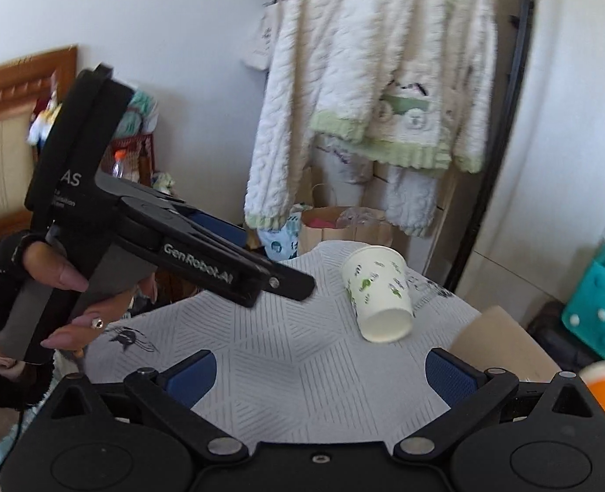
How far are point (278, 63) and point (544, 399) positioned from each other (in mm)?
876

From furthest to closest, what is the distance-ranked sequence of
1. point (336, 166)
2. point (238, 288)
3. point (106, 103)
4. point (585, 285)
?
point (336, 166)
point (585, 285)
point (238, 288)
point (106, 103)

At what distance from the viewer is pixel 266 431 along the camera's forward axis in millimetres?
213

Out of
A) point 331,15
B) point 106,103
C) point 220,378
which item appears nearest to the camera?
point 106,103

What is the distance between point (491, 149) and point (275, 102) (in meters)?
0.60

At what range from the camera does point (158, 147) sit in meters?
1.16

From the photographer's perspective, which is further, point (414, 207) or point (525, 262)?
point (414, 207)

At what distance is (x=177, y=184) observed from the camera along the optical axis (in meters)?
1.29

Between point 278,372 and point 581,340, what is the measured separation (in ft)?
2.48

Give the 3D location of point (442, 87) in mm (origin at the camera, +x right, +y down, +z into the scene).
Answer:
(305, -362, 616)

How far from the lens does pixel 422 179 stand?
37.15 inches

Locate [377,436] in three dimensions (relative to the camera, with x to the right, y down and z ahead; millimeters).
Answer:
(57, 147, 216)

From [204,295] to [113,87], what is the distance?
0.25 metres

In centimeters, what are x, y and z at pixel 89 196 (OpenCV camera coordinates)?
(-9.8, -2.5, 12.5)

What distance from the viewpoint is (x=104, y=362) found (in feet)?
0.78

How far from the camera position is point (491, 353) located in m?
0.22

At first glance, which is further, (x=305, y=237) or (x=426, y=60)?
(x=305, y=237)

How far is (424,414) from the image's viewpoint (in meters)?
0.23

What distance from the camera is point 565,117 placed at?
22.91 inches

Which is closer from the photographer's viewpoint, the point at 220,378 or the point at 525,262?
the point at 220,378

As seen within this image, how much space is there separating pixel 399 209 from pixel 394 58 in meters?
0.55

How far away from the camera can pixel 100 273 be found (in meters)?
0.15

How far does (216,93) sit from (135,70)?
353mm
